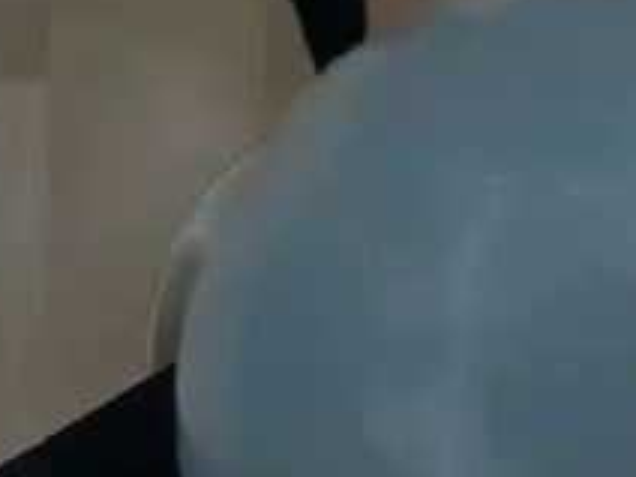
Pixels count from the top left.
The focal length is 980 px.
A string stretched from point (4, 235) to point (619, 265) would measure 16.0 cm.
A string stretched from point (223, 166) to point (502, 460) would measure 14.7 cm.
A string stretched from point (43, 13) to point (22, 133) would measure 2.5 cm.
